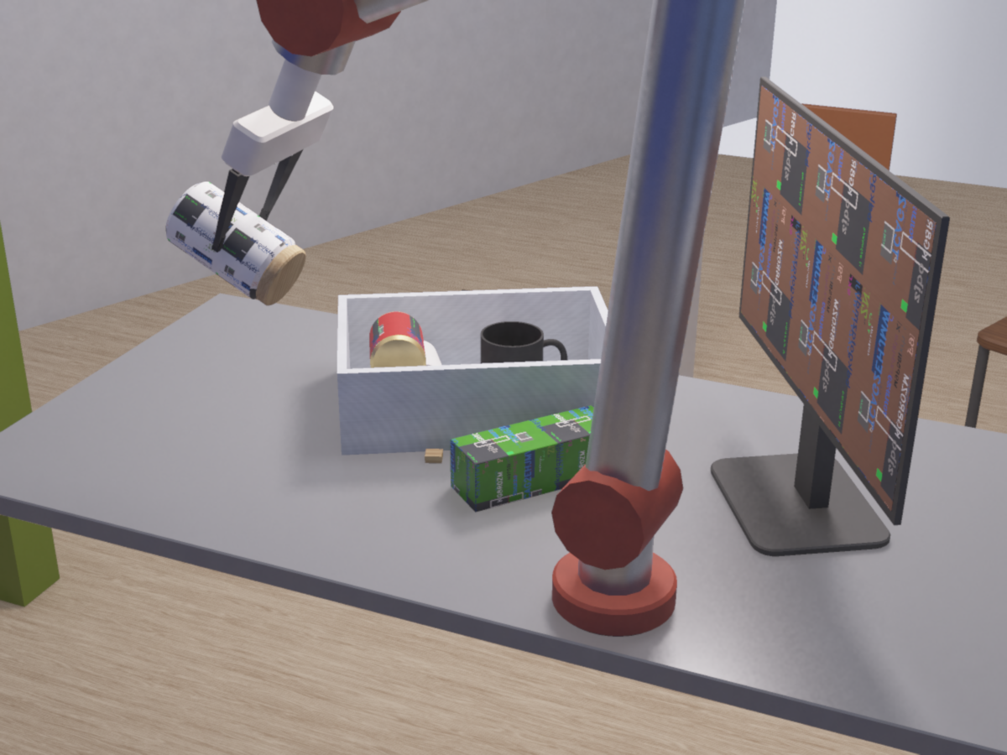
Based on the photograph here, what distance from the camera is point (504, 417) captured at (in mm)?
1780

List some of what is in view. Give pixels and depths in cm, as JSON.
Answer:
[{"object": "block", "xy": [434, 455], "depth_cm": 175.7}, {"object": "can", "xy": [396, 341], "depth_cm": 176.1}]

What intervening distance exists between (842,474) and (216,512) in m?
0.788

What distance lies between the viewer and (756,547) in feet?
5.173

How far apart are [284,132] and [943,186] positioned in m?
4.943

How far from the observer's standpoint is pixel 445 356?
79.00 inches

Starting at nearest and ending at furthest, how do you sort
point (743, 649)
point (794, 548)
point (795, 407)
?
point (743, 649), point (794, 548), point (795, 407)

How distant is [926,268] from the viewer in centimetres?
126.8

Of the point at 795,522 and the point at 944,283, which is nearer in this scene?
the point at 795,522

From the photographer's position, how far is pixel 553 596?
4.831 feet

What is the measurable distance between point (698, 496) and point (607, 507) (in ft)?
1.142

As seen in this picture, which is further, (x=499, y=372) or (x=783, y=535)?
(x=499, y=372)

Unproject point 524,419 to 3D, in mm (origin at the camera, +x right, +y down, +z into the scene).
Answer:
(28, 56, 1785)

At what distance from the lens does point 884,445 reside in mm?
1385

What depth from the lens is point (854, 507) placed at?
1.650 meters

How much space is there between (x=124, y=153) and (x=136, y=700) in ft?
7.426

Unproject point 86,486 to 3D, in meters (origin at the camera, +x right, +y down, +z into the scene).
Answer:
(-0.526, 0.137, 1.705)

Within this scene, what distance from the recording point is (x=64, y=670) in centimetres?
285.5
